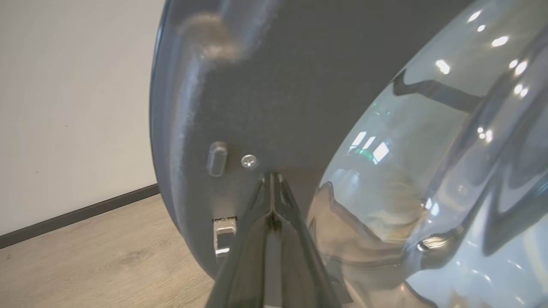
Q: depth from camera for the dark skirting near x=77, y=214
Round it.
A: about 61 centimeters
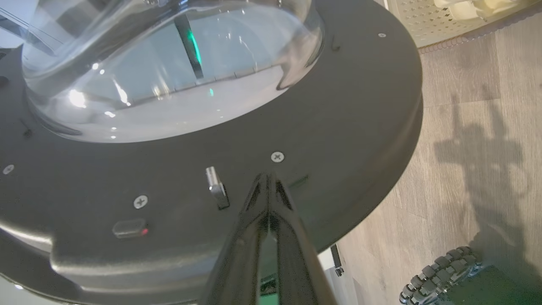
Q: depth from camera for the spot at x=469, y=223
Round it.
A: about 45 centimeters
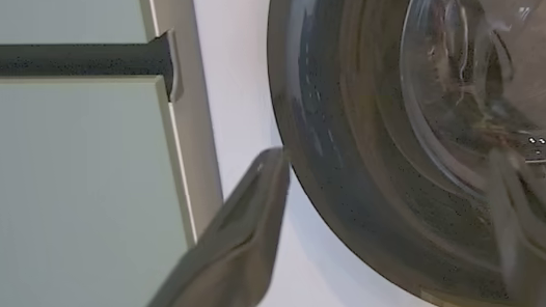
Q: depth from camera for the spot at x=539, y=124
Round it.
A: about 40 centimeters
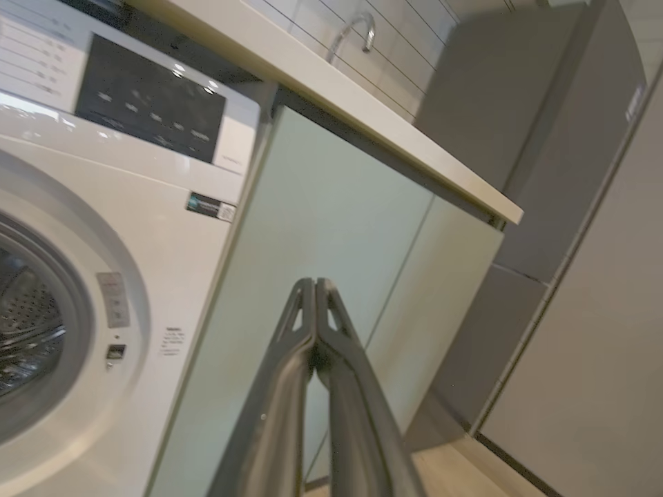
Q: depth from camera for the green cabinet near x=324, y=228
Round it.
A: about 55 centimeters
